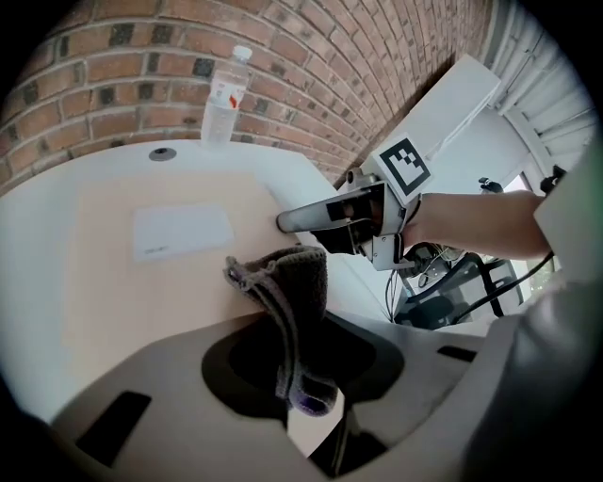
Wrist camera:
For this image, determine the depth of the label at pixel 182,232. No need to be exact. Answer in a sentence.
From where the picture was taken, the label at pixel 182,232 is about 11 cm away.
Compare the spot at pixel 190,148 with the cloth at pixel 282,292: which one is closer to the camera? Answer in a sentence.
Out of the spot at pixel 190,148 and the cloth at pixel 282,292, closest to the camera is the cloth at pixel 282,292.
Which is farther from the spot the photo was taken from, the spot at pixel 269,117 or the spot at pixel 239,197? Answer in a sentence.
Of the spot at pixel 269,117 and the spot at pixel 239,197, the one sitting further away is the spot at pixel 269,117.
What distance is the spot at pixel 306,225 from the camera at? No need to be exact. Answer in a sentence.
The distance between the lens and the spot at pixel 306,225 is 16 cm.
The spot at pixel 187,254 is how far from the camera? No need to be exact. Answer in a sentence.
From where the picture was taken, the spot at pixel 187,254 is about 10 cm away.
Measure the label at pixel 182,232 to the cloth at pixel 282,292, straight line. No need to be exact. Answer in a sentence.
The distance separating the label at pixel 182,232 and the cloth at pixel 282,292 is roughly 11 cm.
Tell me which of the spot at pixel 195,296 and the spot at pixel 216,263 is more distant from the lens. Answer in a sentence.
Between the spot at pixel 195,296 and the spot at pixel 216,263, the more distant from the lens is the spot at pixel 216,263.
